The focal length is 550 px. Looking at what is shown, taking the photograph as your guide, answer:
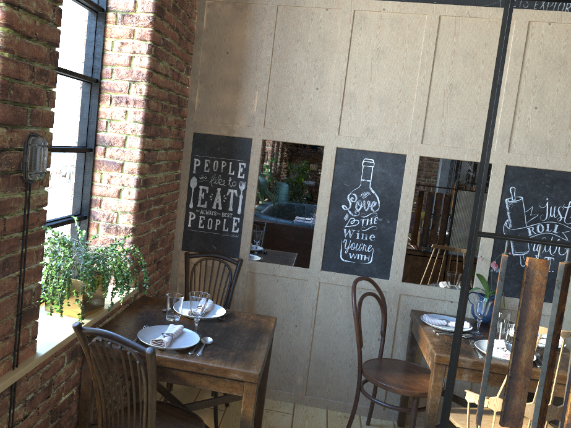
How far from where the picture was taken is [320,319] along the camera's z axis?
348 centimetres

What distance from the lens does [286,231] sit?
3.43 m

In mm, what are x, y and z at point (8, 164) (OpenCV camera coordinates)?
(-795, -142, 1492)

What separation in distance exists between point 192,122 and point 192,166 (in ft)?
0.91

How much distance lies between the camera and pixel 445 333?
118 inches

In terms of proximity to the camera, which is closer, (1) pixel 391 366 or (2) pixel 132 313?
(2) pixel 132 313

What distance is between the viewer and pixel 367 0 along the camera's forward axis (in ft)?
10.6

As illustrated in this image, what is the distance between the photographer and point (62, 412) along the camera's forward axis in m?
2.10

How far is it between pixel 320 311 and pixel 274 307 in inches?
11.5

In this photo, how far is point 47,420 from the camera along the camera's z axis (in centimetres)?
198

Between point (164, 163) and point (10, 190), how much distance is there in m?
1.53

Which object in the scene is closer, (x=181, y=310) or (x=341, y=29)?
(x=181, y=310)

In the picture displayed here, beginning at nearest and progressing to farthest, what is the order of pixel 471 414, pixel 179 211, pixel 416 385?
pixel 471 414, pixel 416 385, pixel 179 211

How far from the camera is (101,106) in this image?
2.64 m

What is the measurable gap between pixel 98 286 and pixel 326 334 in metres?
1.66

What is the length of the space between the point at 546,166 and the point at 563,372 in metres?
1.19

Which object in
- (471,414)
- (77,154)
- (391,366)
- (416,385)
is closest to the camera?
(77,154)

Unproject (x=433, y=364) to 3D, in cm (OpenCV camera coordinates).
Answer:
(70, 71, 271)

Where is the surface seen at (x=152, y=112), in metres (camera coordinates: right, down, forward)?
(-0.69, -0.53, 2.75)

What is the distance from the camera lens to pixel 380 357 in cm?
330

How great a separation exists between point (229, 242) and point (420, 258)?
1.17 metres

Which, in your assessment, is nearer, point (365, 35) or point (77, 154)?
point (77, 154)

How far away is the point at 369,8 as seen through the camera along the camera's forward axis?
10.6 feet
